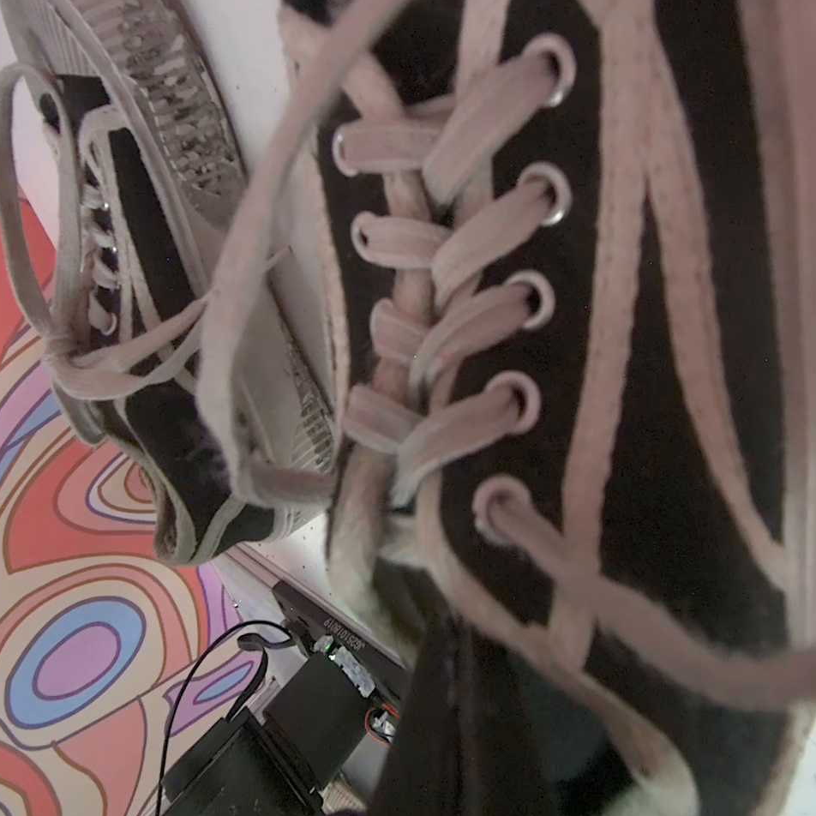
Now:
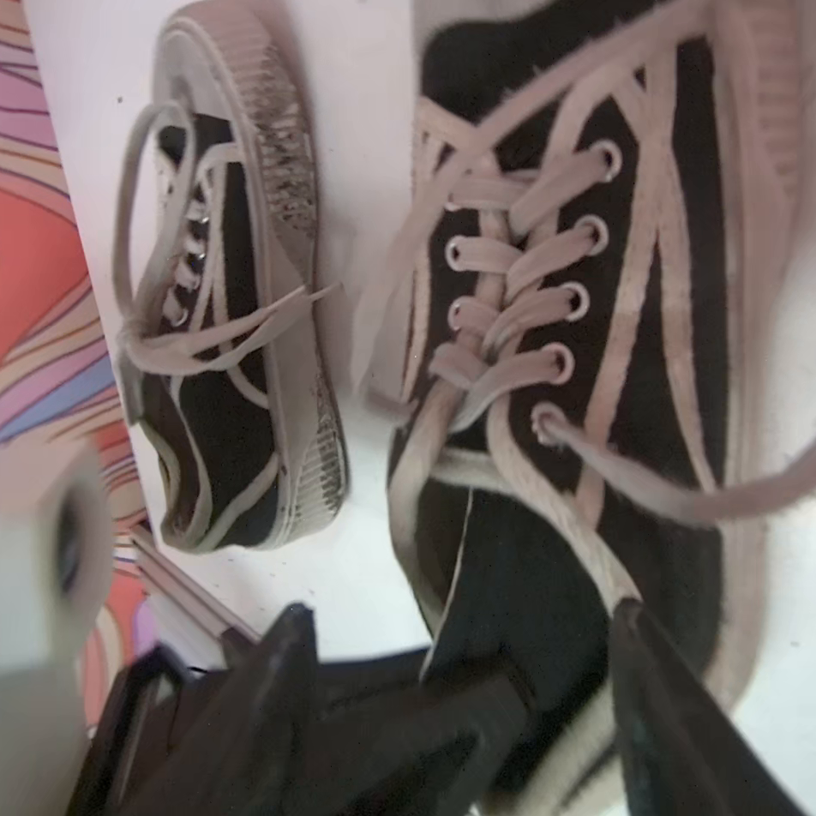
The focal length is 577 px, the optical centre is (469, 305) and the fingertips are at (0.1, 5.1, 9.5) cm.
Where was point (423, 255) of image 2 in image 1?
[327, 242]
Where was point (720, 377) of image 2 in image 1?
[769, 393]
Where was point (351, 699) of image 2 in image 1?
out of view
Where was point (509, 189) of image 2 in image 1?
[417, 137]
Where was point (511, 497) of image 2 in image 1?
[460, 616]
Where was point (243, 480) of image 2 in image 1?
[219, 495]
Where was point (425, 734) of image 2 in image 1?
out of view
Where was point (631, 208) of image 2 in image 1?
[599, 145]
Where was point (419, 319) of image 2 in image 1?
[338, 331]
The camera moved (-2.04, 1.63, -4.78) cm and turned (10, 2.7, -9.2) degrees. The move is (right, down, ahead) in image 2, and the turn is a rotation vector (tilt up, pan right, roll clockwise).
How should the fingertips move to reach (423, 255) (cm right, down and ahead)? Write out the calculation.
In image 1: (327, 242)
Lens distortion: small
Corrected for the turn = (327, 242) rotated by (-10, -2.7, 9.2) degrees = (303, 318)
Shift in x = 303 - 423 = -120 px
Pixels from centre = 303 - 469 = -166 px
Depth = (focal length · move right - pixels from centre · move ahead) / shift = (577 · (-2.04) - (-166) · (-4.78)) / (-120) = (-1177.08 - 793.48) / (-120) = -1970.56 / (-120) = 16.4 cm
Right of the camera = (x - centre x) · depth / focal length = (423 - 469) · 16.4 / 577 = -1.3 cm
Down from the camera = (y - centre y) · depth / focal length = (255 - 305) · 16.4 / 577 = -1.4 cm
Offset = (right, down, depth) - fingertips = (-1.3, -1.4, 16.4) - (0.1, 5.1, 9.5) = (-1.4, -6.5, 6.9) cm
Between the fingers? no
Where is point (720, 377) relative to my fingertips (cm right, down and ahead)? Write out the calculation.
In image 1: (769, 393)
Lens distortion: small
Corrected for the turn = (769, 393) rotated by (-10, -2.7, 9.2) degrees = (723, 543)
Shift in y = 543 - 377 = 166 px
Pixels from centre = 543 - 305 = 238 px
Depth = (focal length · move down - pixels from centre · move ahead) / shift = (577 · 1.63 - 238 · (-4.78)) / 166 = (940.51 - (-1137.64)) / 166 = 2078.15 / 166 = 12.5 cm
Right of the camera = (x - centre x) · depth / focal length = (720 - 469) · 12.5 / 577 = 5.4 cm
Down from the camera = (y - centre y) · depth / focal length = (377 - 305) · 12.5 / 577 = 1.6 cm
Offset = (right, down, depth) - fingertips = (5.4, 1.6, 12.5) - (0.1, 5.1, 9.5) = (5.3, -3.5, 3.0) cm
Between the fingers? no
